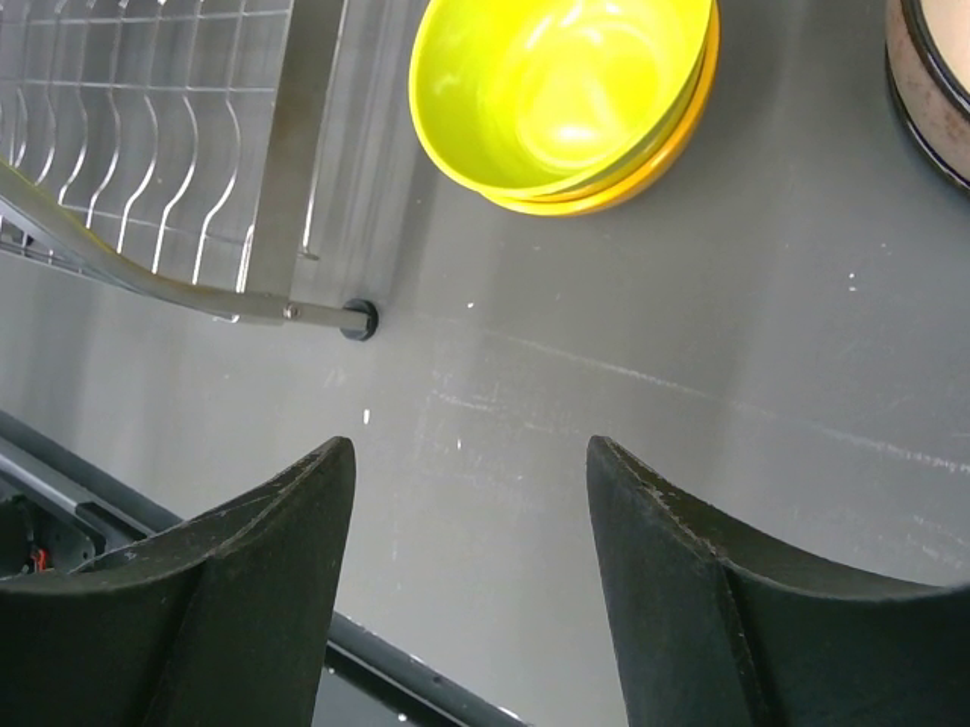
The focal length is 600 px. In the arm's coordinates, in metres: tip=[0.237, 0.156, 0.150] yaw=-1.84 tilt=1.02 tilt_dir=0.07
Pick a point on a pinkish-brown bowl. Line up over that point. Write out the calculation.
Pinkish-brown bowl: pixel (934, 76)
Going straight down, the gripper lands at: (615, 430)
Offset right in the image ~ 0.102 m
Offset up in the image ~ 0.085 m
Image right, in the arm's axes = (cos(yaw), sin(yaw)) = (cos(-1.84), sin(-1.84)) = (-0.266, -0.964)
Image up, in the arm's axes = (-sin(yaw), cos(yaw)) = (0.964, -0.266)
Move = offset right * image right + offset up * image up = 0.102 * (-0.266, -0.964) + 0.085 * (0.964, -0.266) = (0.055, -0.121) m
New position = tip + move = (0.237, 0.156) + (0.055, -0.121) = (0.292, 0.035) m
Distance to move = sqrt(0.055**2 + (-0.121)**2) = 0.133 m
Lined up before the move (within 0.02 m)? 0.133 >= 0.02, so no
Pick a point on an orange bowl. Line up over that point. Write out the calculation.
Orange bowl: pixel (681, 129)
Going straight down, the gripper lands at: (615, 430)
Offset right in the image ~ 0.040 m
Offset up in the image ~ 0.107 m
Image right, in the arm's axes = (cos(yaw), sin(yaw)) = (cos(-1.84), sin(-1.84)) = (-0.266, -0.964)
Image up, in the arm's axes = (-sin(yaw), cos(yaw)) = (0.964, -0.266)
Move = offset right * image right + offset up * image up = 0.040 * (-0.266, -0.964) + 0.107 * (0.964, -0.266) = (0.093, -0.067) m
New position = tip + move = (0.237, 0.156) + (0.093, -0.067) = (0.330, 0.089) m
Distance to move = sqrt(0.093**2 + (-0.067)**2) = 0.115 m
Lined up before the move (within 0.02 m)? 0.115 >= 0.02, so no
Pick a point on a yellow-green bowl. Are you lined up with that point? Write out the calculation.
Yellow-green bowl: pixel (553, 85)
Going straight down, the gripper lands at: (615, 430)
Offset right in the image ~ -0.017 m
Offset up in the image ~ 0.151 m
Image right, in the arm's axes = (cos(yaw), sin(yaw)) = (cos(-1.84), sin(-1.84)) = (-0.266, -0.964)
Image up, in the arm's axes = (-sin(yaw), cos(yaw)) = (0.964, -0.266)
Move = offset right * image right + offset up * image up = -0.017 * (-0.266, -0.964) + 0.151 * (0.964, -0.266) = (0.150, -0.024) m
New position = tip + move = (0.237, 0.156) + (0.150, -0.024) = (0.387, 0.132) m
Distance to move = sqrt(0.150**2 + (-0.024)**2) = 0.152 m
Lined up (within 0.02 m)? 0.152 >= 0.02, so no
